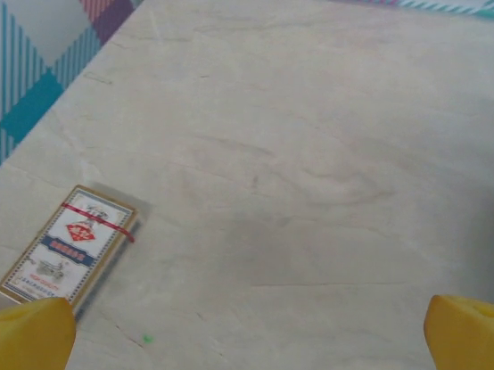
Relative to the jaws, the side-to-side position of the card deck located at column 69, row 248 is 4.8 in to the left.
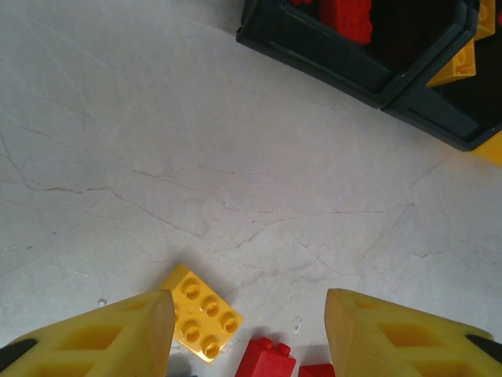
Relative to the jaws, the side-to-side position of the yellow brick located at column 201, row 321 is 1.0 in to the left.
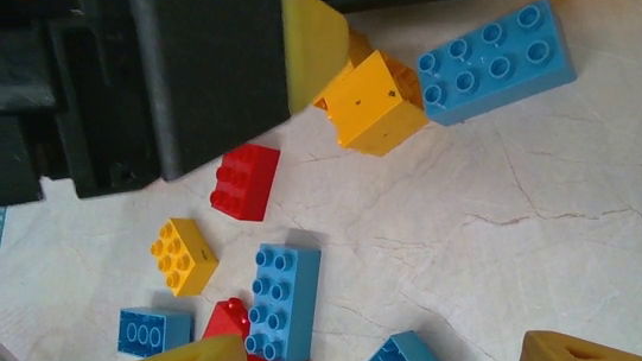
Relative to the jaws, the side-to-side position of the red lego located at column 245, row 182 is 3.2 in to the left.
